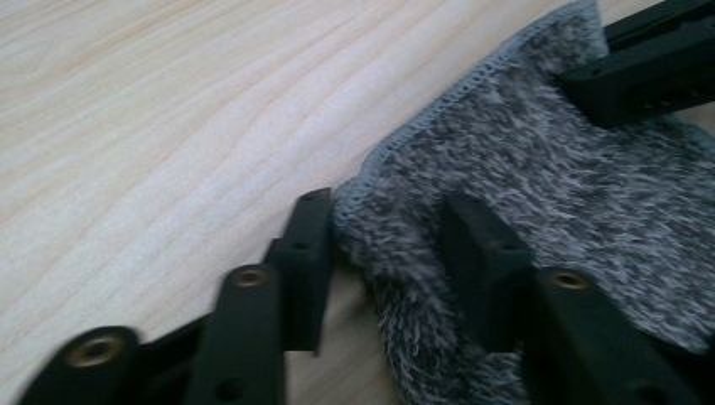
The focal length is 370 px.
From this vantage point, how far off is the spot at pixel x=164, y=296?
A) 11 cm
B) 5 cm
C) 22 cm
A)

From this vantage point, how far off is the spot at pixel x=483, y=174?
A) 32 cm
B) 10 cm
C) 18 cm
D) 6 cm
B)

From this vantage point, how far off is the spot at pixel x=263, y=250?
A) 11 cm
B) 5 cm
A)

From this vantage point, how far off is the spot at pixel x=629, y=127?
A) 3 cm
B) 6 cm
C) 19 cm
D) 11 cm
D)

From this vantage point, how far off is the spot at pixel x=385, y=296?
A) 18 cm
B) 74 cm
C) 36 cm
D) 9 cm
D)

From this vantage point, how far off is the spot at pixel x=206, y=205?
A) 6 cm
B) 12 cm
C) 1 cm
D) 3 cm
B)

